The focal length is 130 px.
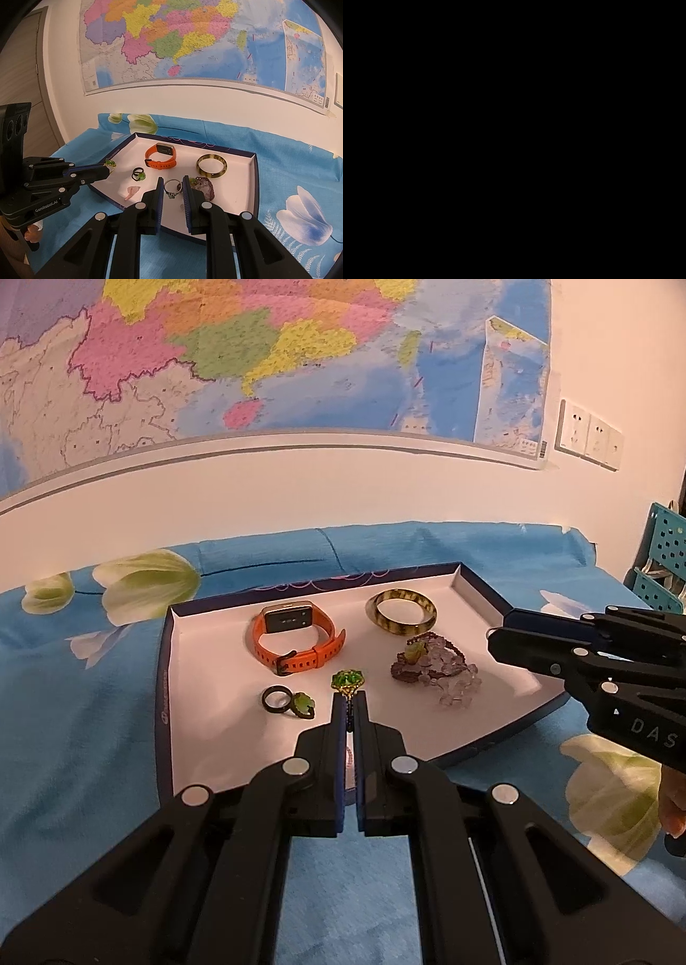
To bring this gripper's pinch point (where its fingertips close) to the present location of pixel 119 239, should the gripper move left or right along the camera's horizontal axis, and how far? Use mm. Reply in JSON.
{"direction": "left", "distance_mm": 27}

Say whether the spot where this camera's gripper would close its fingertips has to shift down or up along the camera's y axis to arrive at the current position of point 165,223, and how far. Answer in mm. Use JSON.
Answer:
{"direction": "down", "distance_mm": 72}

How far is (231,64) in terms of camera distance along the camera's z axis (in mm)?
225

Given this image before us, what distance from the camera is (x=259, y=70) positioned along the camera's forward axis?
0.20m

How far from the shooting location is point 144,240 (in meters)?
0.15

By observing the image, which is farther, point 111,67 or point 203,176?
point 111,67

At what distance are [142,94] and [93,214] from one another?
351 millimetres

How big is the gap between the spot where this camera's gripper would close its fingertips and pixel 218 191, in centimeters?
11.2

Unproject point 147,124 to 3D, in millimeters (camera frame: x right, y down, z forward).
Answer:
(-79, -74, 403)

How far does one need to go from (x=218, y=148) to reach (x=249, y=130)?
104 millimetres

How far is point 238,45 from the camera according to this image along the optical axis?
19.2 cm

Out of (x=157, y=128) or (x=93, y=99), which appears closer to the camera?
(x=157, y=128)

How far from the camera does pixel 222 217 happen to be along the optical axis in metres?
0.07

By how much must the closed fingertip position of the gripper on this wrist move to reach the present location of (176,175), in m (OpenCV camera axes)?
(0.006, 0.015, 0.112)

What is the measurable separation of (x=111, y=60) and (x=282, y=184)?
0.60 metres

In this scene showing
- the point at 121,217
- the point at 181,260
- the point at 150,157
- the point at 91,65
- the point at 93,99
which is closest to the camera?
the point at 121,217

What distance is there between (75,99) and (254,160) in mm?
898

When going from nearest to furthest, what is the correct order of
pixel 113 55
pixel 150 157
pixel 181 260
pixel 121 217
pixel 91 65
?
pixel 121 217 → pixel 181 260 → pixel 150 157 → pixel 113 55 → pixel 91 65

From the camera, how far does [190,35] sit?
0.725 feet

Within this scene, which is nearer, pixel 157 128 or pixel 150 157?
pixel 150 157

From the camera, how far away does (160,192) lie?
9.7cm

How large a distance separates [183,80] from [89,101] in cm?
50.0

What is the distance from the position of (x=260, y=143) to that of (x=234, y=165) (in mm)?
97

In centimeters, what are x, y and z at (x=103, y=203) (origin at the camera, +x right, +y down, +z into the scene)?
(-12.3, 9.8, 19.9)

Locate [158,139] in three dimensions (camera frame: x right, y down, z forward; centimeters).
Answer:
(-3.4, -2.3, 31.5)

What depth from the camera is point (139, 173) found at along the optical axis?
0.798ft

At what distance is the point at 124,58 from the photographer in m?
0.33
